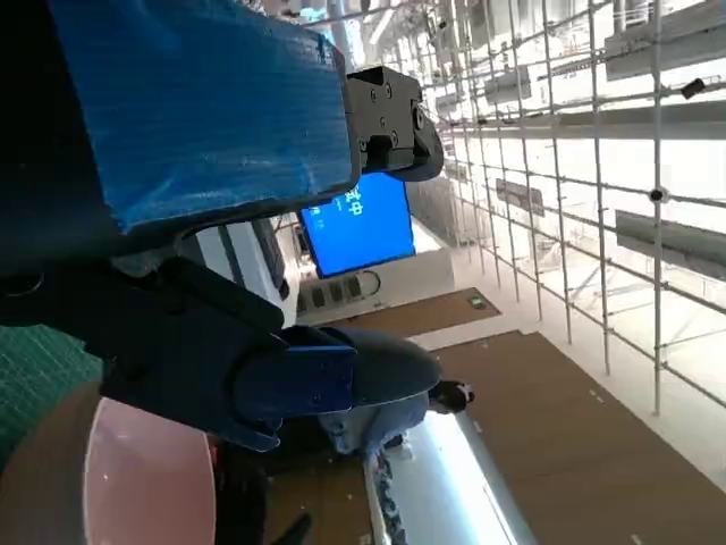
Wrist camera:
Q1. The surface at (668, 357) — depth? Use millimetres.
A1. 2910

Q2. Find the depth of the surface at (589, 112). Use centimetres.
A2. 305.8

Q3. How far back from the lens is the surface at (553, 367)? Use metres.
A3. 3.222

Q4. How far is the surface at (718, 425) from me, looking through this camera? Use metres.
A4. 2.514

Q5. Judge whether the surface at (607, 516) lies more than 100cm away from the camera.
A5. yes

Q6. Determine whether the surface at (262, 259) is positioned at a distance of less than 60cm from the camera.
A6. no

